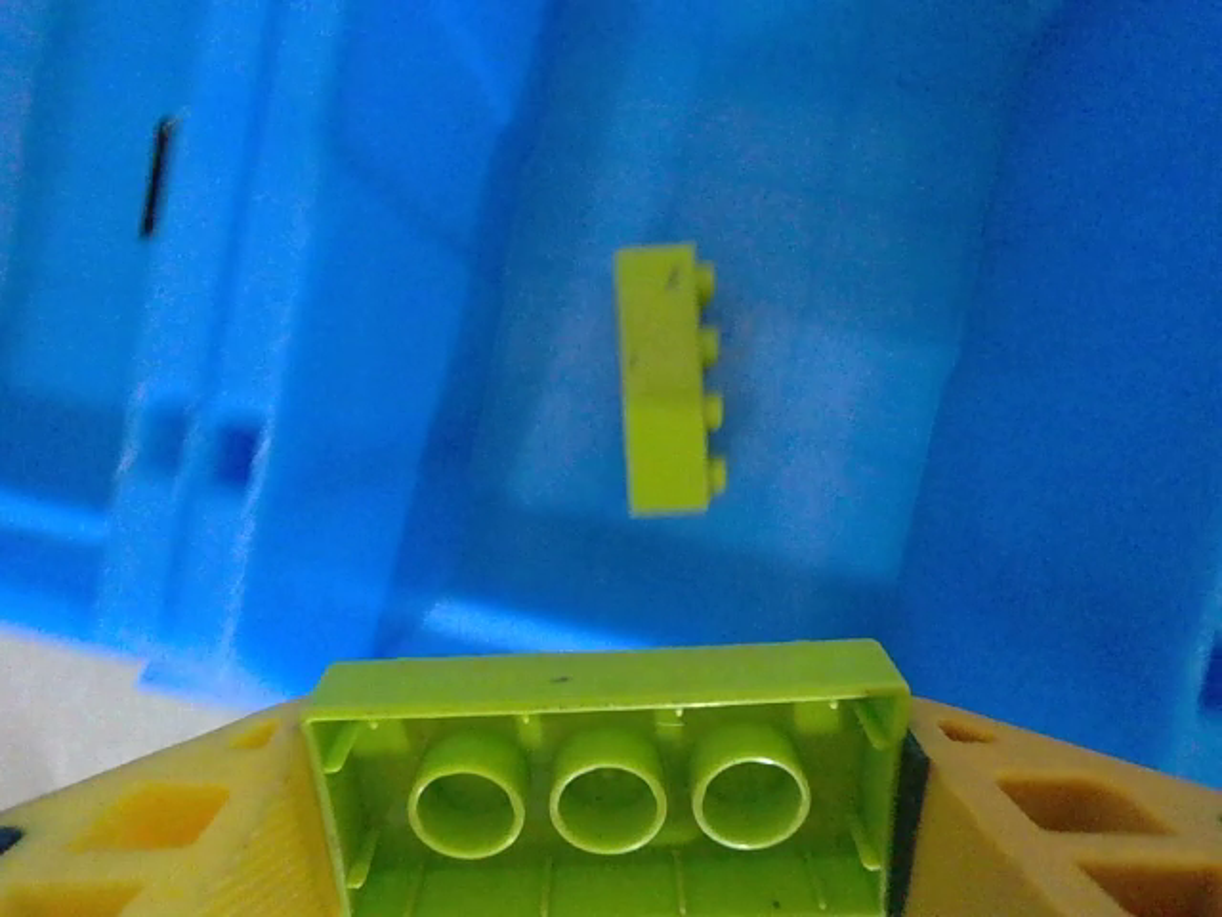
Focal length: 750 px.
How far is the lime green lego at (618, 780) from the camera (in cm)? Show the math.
True size ≈ 6.4 cm
Opposite edges: (318, 785), (895, 777)
Size in the image = √((895 - 318)² + (785 - 777)²) = 577 px
Depth = focal length · true size / size in the image = 750 · 6.4 / 577 = 8.3 cm
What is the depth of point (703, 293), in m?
0.185
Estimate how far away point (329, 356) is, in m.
0.122
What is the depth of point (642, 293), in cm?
18.1
